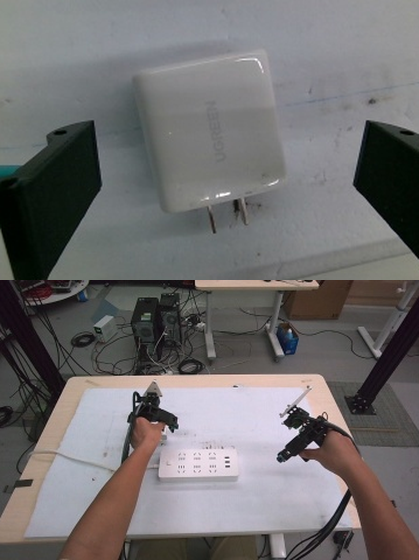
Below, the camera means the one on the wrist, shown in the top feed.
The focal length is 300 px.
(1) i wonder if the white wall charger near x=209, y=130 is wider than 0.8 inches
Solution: Yes
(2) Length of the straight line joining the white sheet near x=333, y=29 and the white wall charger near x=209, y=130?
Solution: About 3.0 inches.
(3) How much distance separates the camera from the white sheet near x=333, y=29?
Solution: The camera is 5.0 inches from the white sheet near x=333, y=29.
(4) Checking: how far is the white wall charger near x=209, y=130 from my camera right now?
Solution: Looks like 3.8 inches.
